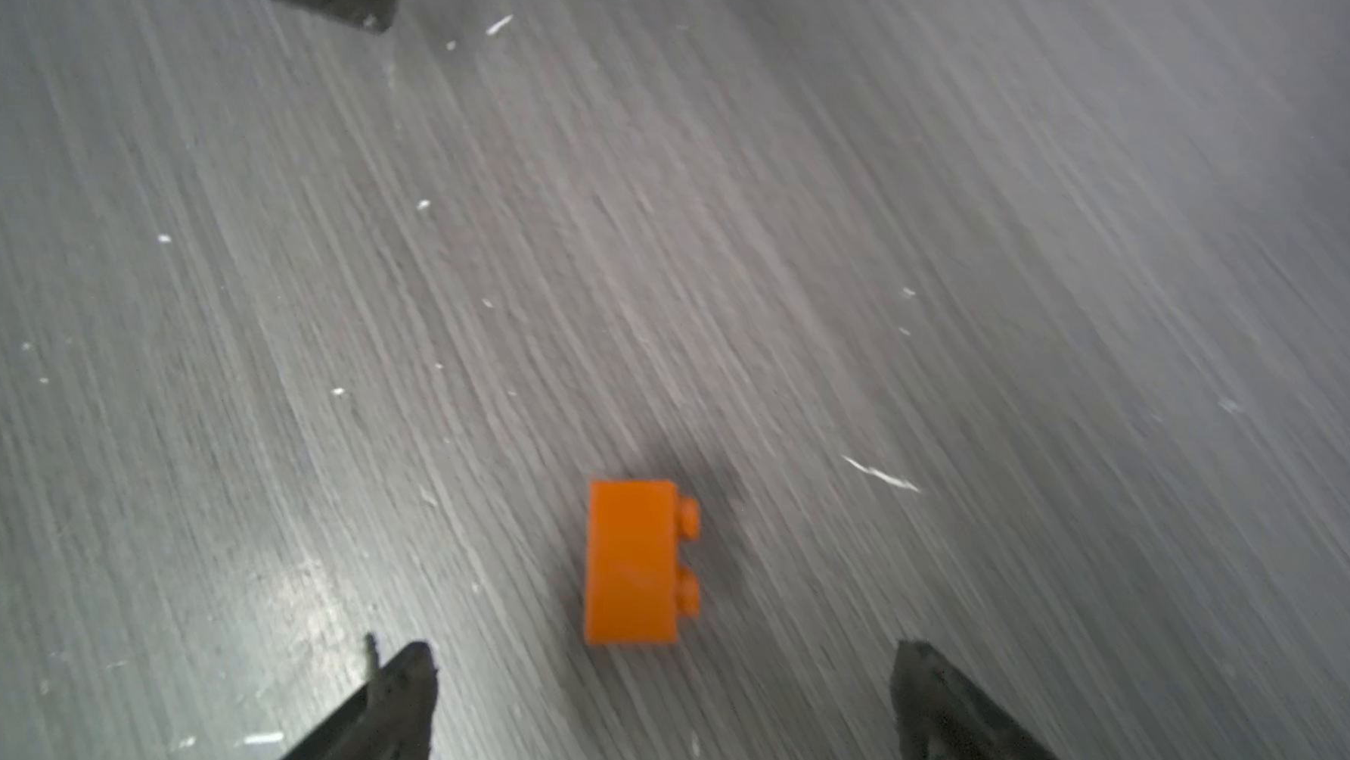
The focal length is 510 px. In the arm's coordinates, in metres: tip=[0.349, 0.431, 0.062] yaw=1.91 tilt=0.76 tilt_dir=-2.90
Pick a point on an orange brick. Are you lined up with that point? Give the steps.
Orange brick: at (631, 562)
Going straight down, the gripper lands at: (675, 628)
Gap right in the image ≈ -0.011 m
Gap up in the image ≈ 0.017 m
Image right, in the arm's axes = (cos(yaw), sin(yaw)) = (cos(1.91), sin(1.91)) = (-0.333, 0.943)
Image up, in the arm's axes = (-sin(yaw), cos(yaw)) = (-0.943, -0.333)
Move = gap right × image right + gap up × image up = -0.011 × (-0.333, 0.943) + 0.017 × (-0.943, -0.333) = (-0.012, -0.016) m
New position = tip + move = (0.349, 0.431) + (-0.012, -0.016) = (0.337, 0.415) m
Length of the move = √((-0.012)² + (-0.016)²) = 0.02000 m
Lined up (within 0.02 m)? 0.02000 ≥ 0.02, so no
